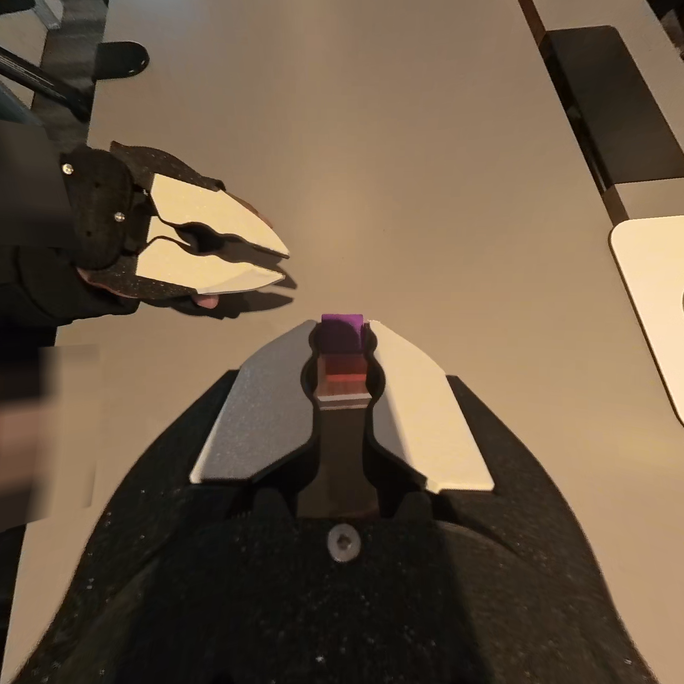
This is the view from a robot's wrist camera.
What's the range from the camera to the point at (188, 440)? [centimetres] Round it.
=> 7
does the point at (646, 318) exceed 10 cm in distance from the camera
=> Yes
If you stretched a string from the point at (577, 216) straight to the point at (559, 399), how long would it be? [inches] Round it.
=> 8
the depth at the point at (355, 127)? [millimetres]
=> 348
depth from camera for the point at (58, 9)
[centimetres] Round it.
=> 181
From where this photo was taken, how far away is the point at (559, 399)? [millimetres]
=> 261
